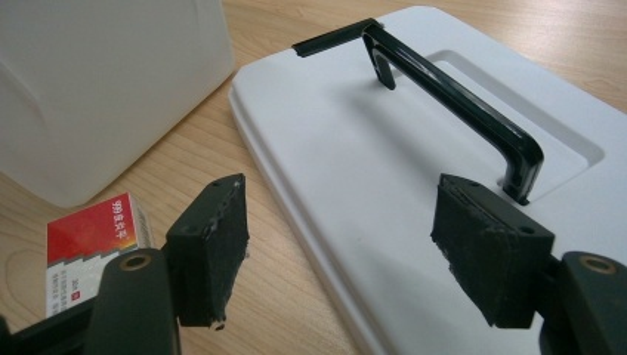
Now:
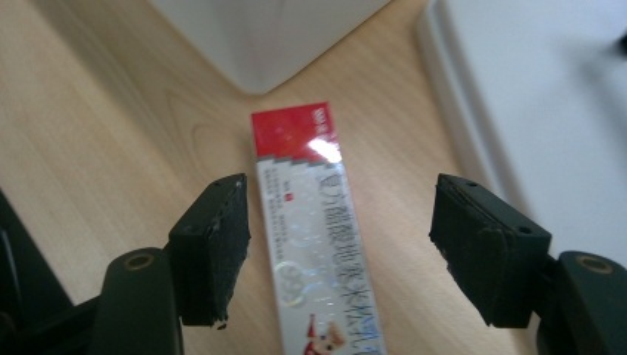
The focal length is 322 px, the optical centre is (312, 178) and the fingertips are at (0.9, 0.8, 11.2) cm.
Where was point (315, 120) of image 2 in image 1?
[113, 212]
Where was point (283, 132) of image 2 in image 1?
[78, 231]
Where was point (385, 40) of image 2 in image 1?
[204, 128]
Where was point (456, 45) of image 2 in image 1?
[247, 114]
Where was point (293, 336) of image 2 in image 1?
out of view
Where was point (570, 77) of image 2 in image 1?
[343, 112]
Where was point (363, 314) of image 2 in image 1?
out of view
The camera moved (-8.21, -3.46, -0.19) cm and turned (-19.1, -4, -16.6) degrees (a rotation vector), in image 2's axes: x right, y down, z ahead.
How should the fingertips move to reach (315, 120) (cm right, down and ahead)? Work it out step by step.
In image 1: (113, 212)
Lens distortion: small
With the camera's turn undone = (113, 212) rotated by (19.1, 4, 16.6) degrees = (148, 49)
Parallax in x = 148 − 315 = -167 px
Pixels from centre = 148 − 312 = -164 px
Depth = (focal length × move right − pixels from centre × move ahead) / parallax = (322 × (-8.21) − (-164) × (-0.19)) / (-167) = (-2643.62 − 31.16) / (-167) = -2674.78 / (-167) = 16.0 cm
Right of the camera = (x − centre x) × depth / focal length = (315 − 312) × 16.0 / 322 = 0.1 cm
Down from the camera = (y − centre y) × depth / focal length = (120 − 178) × 16.0 / 322 = -2.9 cm
Offset = (right, down, depth) − fingertips = (0.1, -2.9, 16.0) − (0.9, 0.8, 11.2) = (-0.8, -3.7, 4.8) cm
Between the fingers? no
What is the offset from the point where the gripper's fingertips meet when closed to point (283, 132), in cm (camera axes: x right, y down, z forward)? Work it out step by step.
In image 1: (78, 231)
Lens distortion: small
With the camera's turn undone = (78, 231) rotated by (19.1, 4, 16.6) degrees = (113, 59)
Parallax in x = 113 − 283 = -170 px
Pixels from centre = 113 − 312 = -199 px
Depth = (focal length × move right − pixels from centre × move ahead) / parallax = (322 × (-8.21) − (-199) × (-0.19)) / (-170) = (-2643.62 − 37.81) / (-170) = -2681.43 / (-170) = 15.8 cm
Right of the camera = (x − centre x) × depth / focal length = (283 − 312) × 15.8 / 322 = -1.4 cm
Down from the camera = (y − centre y) × depth / focal length = (132 − 178) × 15.8 / 322 = -2.3 cm
Offset = (right, down, depth) − fingertips = (-1.4, -2.3, 15.8) − (0.9, 0.8, 11.2) = (-2.3, -3.1, 4.6) cm
Between the fingers? no
